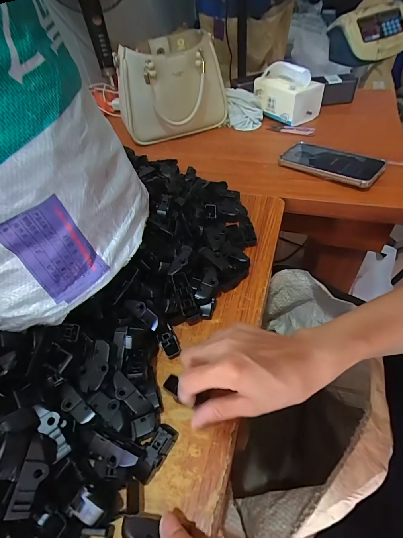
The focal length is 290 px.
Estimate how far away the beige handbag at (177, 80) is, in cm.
65.8
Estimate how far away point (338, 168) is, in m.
0.523
